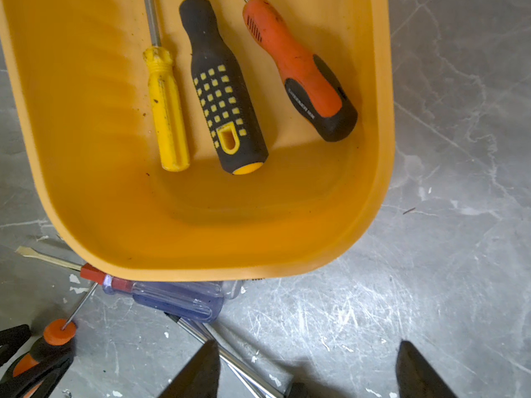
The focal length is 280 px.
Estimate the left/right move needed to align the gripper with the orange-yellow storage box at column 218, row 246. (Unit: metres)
Left by 0.043 m
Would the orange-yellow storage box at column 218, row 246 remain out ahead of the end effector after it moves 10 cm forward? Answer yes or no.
No
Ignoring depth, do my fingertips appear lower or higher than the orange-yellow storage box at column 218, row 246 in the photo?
Lower
